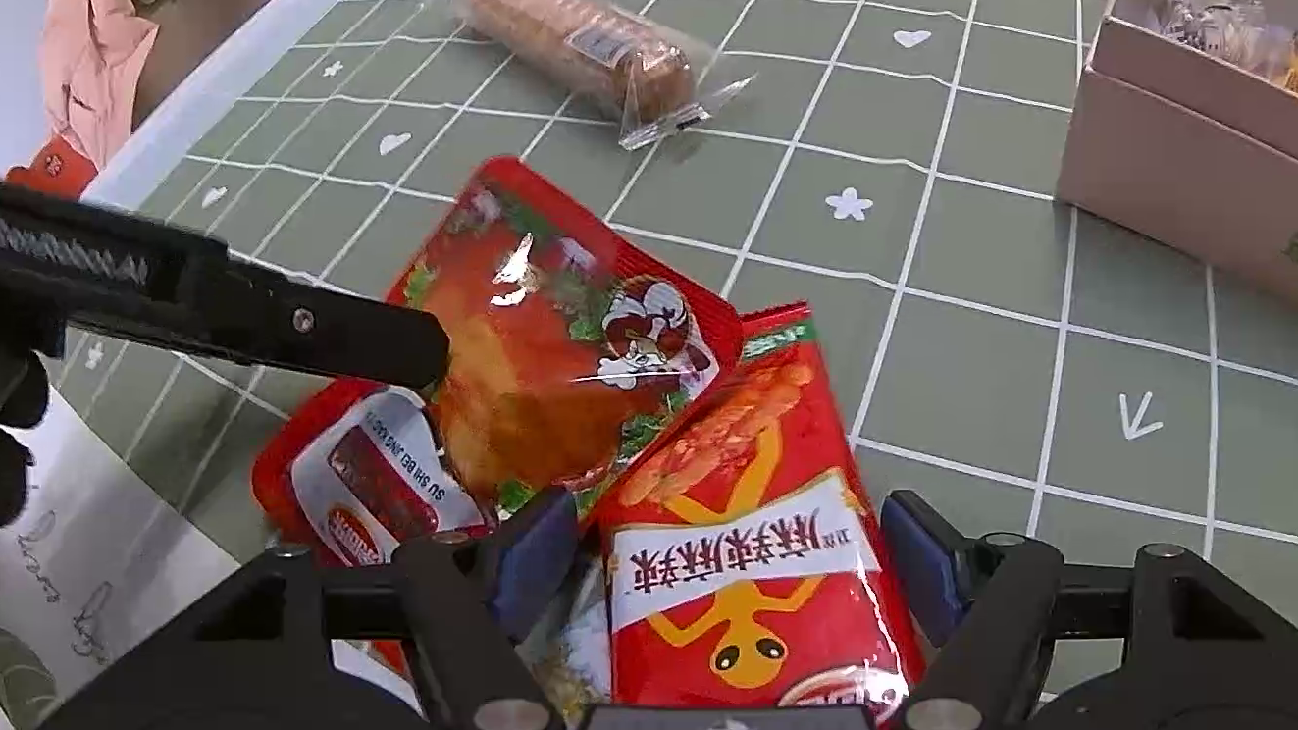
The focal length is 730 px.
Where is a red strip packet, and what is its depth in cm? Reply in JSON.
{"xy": [750, 578], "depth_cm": 12.8}
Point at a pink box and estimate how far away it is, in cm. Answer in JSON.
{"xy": [1186, 148], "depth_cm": 17.0}
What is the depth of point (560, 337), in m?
0.172
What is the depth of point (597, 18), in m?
0.257
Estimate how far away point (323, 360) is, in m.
0.144
